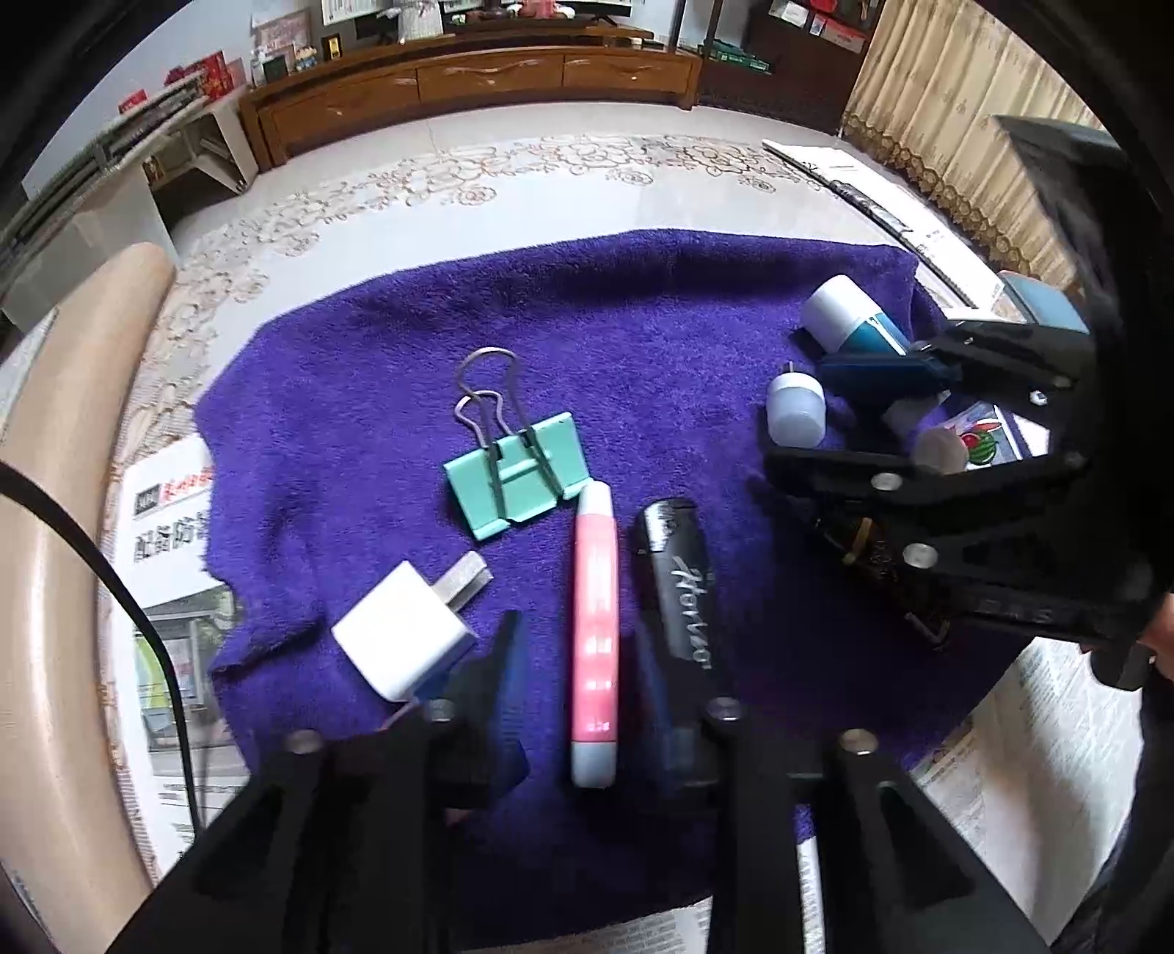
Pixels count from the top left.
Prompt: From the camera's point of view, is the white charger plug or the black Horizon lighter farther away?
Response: black Horizon lighter

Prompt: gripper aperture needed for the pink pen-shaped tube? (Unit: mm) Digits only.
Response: 13

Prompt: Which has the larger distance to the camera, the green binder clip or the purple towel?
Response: purple towel

